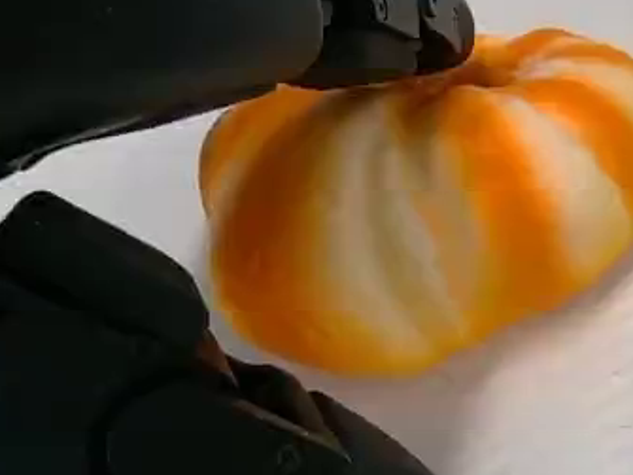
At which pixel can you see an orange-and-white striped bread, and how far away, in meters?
[456,220], 0.140 meters

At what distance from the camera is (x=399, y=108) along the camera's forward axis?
0.483ft

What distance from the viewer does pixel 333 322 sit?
5.79 inches

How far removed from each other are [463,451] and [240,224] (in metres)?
0.07

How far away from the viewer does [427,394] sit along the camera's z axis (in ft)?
0.53

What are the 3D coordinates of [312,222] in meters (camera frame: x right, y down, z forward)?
(-0.001, -0.003, 0.146)

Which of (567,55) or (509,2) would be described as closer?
(567,55)

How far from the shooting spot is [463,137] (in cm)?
14.1

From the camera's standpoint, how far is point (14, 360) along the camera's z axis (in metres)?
0.08

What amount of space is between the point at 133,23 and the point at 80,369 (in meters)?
0.04

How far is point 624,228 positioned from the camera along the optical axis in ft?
0.48

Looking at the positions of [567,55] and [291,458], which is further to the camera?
[567,55]

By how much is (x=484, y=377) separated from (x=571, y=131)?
5.5cm

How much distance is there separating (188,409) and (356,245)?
0.210ft

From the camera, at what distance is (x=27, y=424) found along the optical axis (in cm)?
8.0

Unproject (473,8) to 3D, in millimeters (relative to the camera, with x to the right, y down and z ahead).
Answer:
(50, -73, 236)

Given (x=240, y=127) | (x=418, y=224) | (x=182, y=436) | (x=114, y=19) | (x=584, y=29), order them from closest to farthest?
(x=114, y=19) → (x=182, y=436) → (x=418, y=224) → (x=240, y=127) → (x=584, y=29)

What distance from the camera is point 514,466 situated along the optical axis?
0.477 ft
